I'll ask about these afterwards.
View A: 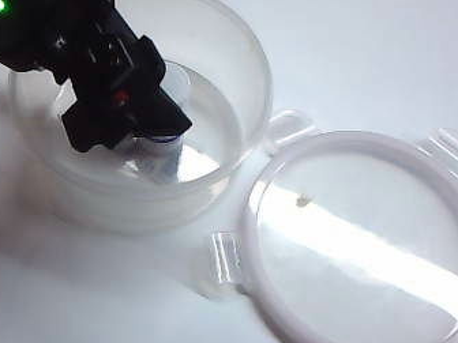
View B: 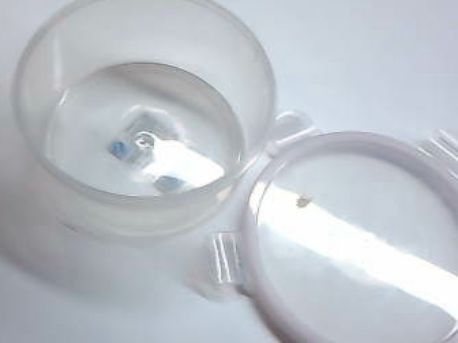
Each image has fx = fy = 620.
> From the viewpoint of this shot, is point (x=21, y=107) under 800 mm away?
yep
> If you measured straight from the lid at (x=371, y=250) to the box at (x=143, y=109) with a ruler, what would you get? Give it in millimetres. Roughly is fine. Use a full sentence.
The real-world distance between the lid at (x=371, y=250) and the box at (x=143, y=109) is approximately 179 mm.
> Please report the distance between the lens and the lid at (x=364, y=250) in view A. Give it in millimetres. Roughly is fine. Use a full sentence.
The lid at (x=364, y=250) in view A appears at a camera distance of 407 mm.
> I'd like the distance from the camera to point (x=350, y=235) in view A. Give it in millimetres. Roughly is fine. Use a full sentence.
The depth of point (x=350, y=235) in view A is 410 mm.
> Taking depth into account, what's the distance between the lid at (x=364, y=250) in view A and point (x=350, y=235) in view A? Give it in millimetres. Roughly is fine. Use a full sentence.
The direct distance between the lid at (x=364, y=250) in view A and point (x=350, y=235) in view A works out to 13 mm.
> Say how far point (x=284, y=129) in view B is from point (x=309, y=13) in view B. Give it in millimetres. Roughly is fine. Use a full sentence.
Taking depth into account, point (x=284, y=129) in view B and point (x=309, y=13) in view B are 111 mm apart.
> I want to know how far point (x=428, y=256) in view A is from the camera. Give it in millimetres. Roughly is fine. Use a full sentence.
Along the camera's viewing axis, point (x=428, y=256) in view A is 410 mm out.
